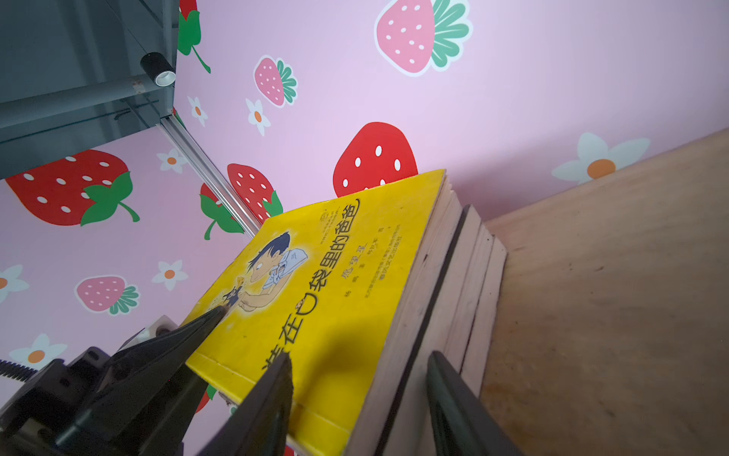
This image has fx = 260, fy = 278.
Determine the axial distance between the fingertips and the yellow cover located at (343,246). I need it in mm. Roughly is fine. 69 millimeters
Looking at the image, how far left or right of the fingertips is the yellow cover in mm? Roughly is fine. 12 millimeters left
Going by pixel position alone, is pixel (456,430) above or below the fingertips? below
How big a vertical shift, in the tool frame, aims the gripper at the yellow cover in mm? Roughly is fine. 9 millimeters up
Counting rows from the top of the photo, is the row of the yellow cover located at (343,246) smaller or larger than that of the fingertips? smaller
